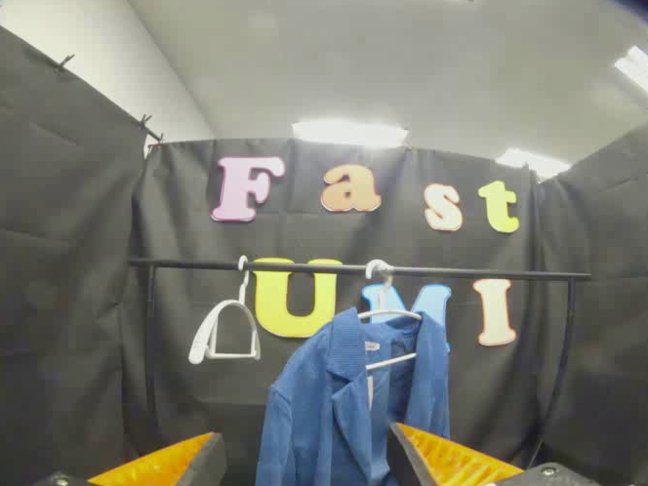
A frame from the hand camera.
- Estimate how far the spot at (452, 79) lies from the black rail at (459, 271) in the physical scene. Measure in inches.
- 106.1 in.
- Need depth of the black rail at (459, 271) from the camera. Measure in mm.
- 562 mm.
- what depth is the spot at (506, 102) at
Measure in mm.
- 2444 mm.
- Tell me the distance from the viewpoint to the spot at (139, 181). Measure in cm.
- 117.9 cm.
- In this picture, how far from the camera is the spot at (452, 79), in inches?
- 91.9 in.
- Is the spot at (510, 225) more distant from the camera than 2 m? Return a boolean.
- False
